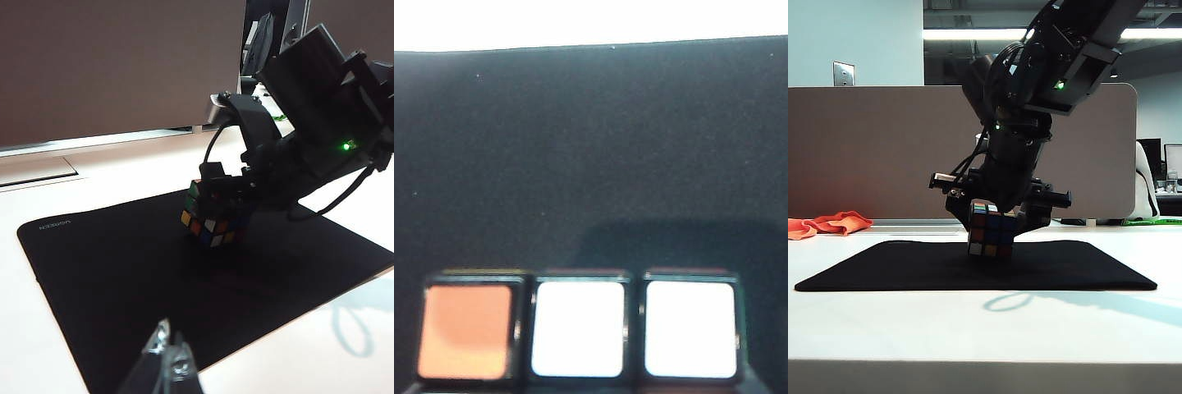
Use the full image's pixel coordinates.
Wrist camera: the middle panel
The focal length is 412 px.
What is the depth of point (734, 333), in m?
0.087
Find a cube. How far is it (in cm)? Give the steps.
Location: (579, 326)
Edges: (533, 327), (626, 327)
Size in pixels = 626 - 533 = 93 px
True size ≈ 2.0 cm
Depth = focal length * true size / size in pixels = 412 * 2.0 / 93 = 8.9 cm
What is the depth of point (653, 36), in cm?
19.2
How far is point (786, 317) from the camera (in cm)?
13.2
